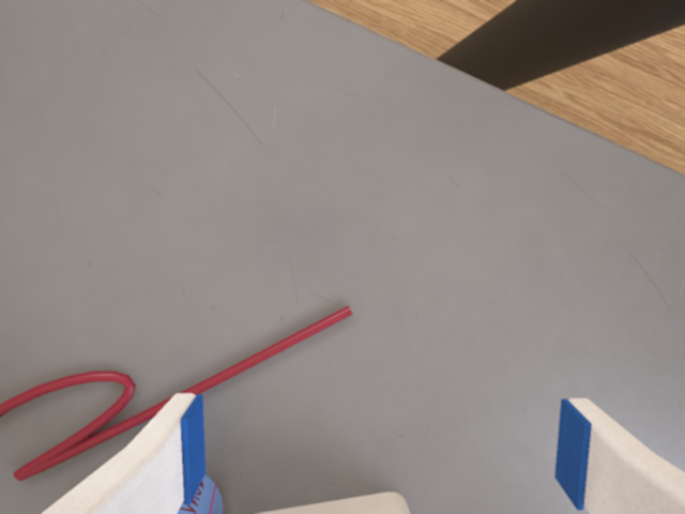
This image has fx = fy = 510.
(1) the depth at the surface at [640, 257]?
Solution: 279 millimeters.
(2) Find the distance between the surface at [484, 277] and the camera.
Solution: 269 millimeters.
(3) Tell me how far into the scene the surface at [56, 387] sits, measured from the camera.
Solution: 245 millimeters.
